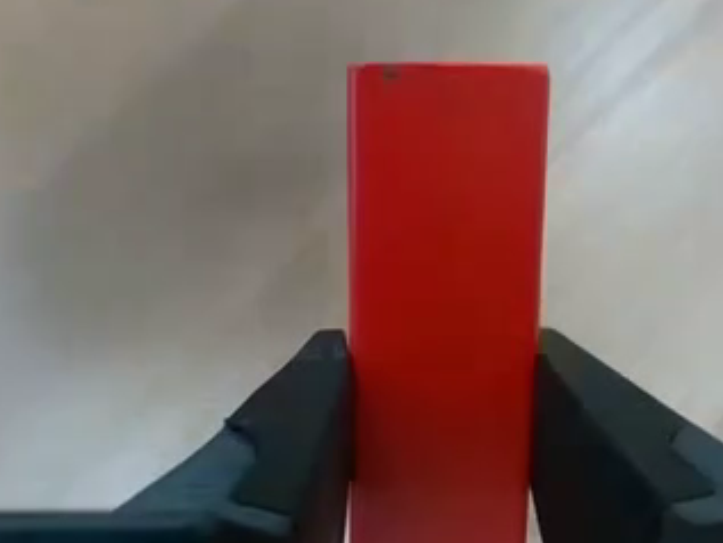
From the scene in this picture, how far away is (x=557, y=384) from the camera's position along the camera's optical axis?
0.090m

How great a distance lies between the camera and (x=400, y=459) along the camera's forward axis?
0.318 ft

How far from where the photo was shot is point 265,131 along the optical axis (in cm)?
14.8

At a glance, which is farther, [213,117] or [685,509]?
[213,117]

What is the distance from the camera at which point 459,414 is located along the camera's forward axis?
95mm

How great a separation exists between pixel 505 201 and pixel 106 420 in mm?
101

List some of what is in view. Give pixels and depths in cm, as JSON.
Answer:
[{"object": "crimson red bar", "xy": [443, 236], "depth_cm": 9.1}]

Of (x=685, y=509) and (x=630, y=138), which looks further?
(x=630, y=138)

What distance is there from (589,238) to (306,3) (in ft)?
0.249

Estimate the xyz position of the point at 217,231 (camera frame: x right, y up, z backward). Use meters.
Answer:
(-0.029, 0.008, -0.150)

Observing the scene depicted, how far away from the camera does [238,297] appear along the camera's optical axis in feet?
0.497

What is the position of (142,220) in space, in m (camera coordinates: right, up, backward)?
(-0.044, 0.010, -0.148)

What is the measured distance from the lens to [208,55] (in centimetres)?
14.6

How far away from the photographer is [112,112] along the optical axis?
14.6cm

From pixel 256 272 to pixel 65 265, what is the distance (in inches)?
1.50

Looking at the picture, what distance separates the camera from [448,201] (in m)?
0.090

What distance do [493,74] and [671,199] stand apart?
0.086m
